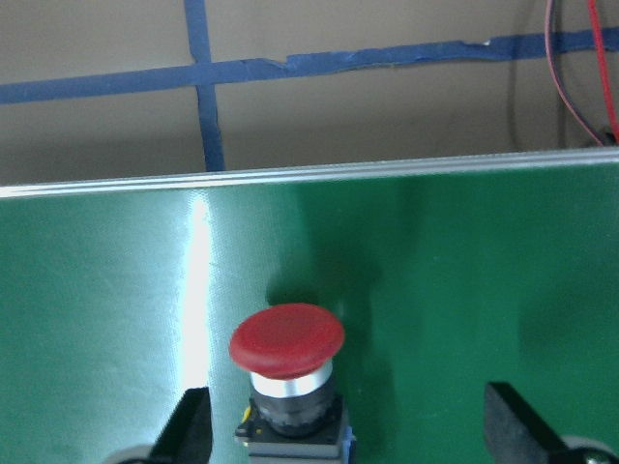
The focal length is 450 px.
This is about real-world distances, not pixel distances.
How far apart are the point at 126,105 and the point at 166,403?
0.476 feet

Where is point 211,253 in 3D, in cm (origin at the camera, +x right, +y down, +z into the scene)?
(-3.7, 0.8, 16.8)

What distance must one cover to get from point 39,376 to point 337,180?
0.162 metres

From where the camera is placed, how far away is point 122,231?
0.172m

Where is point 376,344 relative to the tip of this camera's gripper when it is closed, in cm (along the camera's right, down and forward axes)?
(1.3, -1.5, 0.9)

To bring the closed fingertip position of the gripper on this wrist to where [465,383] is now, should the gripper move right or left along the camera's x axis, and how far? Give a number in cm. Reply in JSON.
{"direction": "right", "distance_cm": 4.6}

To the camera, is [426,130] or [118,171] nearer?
[426,130]

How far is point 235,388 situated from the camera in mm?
184

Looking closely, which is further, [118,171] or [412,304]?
[118,171]

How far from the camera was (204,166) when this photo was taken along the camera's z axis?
229 mm

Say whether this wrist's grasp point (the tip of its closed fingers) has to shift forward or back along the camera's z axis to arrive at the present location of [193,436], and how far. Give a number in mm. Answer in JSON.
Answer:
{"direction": "back", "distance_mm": 35}

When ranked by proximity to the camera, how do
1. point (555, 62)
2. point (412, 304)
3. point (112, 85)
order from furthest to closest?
1. point (112, 85)
2. point (555, 62)
3. point (412, 304)

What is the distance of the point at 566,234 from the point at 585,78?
0.087 meters

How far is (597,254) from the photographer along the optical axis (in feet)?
0.479

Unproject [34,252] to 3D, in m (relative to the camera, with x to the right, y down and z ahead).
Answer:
(-0.112, 0.008, 0.182)

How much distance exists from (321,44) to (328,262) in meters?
0.105

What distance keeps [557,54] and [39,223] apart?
0.224 meters

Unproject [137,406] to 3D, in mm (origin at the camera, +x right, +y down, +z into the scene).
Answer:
(-75, 76, 195)

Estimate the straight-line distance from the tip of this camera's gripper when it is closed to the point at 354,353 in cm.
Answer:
1.7

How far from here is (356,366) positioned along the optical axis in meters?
0.173

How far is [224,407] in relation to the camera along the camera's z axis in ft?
0.614

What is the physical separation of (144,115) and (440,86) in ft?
0.474

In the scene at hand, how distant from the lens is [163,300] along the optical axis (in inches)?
7.02

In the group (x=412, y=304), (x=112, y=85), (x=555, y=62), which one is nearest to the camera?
(x=412, y=304)

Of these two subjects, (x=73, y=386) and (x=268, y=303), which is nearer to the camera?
(x=268, y=303)

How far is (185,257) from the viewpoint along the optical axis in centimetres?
17.1

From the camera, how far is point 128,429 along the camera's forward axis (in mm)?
200
